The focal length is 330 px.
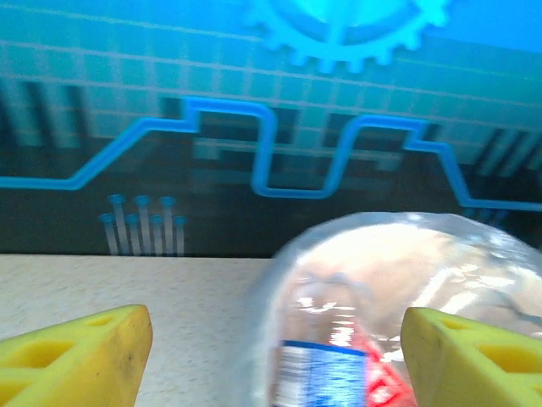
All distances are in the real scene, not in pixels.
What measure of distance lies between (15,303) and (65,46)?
36.8 cm

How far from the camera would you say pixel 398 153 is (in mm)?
498

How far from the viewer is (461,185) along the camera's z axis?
21.97 inches

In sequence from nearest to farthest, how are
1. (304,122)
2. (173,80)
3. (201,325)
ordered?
(173,80), (304,122), (201,325)

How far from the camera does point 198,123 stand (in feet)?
1.396

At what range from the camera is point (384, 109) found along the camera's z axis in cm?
44.7

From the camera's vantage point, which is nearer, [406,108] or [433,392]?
[433,392]

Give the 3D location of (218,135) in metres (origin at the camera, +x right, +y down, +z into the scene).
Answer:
(-0.071, -0.090, 0.440)

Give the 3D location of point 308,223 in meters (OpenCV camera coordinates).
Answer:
(0.065, 0.035, 0.573)

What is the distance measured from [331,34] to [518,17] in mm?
225

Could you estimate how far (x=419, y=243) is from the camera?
10.98 inches

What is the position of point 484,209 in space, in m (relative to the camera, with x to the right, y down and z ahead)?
(0.397, 0.011, 0.607)

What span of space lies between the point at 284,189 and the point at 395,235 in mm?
261

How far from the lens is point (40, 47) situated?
345 millimetres

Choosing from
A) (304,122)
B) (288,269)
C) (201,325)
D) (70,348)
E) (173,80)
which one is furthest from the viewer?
(201,325)

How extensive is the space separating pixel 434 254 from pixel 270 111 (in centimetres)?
26.0

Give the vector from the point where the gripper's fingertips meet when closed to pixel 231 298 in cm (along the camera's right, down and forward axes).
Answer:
(-6.5, 12.0, 44.3)

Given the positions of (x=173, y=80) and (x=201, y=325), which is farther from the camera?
(x=201, y=325)

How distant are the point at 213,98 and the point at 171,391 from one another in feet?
1.233

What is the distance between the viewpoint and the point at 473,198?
0.584 metres

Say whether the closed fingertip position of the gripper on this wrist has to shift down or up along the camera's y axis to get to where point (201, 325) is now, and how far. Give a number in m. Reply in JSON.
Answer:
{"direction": "down", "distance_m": 0.149}

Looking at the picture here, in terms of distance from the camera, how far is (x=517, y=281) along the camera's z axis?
0.262 metres

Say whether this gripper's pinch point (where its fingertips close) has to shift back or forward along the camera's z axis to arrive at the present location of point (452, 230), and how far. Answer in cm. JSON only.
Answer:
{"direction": "forward", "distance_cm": 17.9}

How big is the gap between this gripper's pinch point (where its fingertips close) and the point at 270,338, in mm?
127

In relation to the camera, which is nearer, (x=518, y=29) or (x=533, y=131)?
(x=518, y=29)

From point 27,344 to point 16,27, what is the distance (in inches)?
15.50

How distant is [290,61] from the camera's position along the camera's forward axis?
38.9cm
